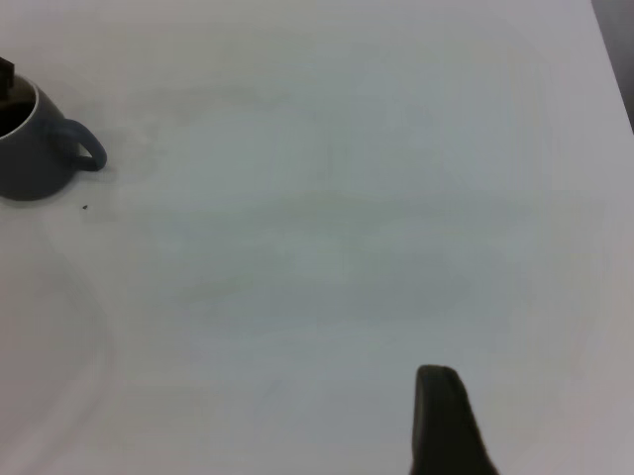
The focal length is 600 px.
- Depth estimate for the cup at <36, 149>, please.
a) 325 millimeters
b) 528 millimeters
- b
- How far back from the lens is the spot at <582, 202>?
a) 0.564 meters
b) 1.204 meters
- a
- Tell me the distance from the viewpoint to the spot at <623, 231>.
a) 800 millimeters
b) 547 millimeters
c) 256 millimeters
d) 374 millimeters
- b
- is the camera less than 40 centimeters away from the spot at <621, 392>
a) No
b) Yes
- a
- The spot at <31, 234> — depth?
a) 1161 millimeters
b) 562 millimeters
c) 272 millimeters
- b
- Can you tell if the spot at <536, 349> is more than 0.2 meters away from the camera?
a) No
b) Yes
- b
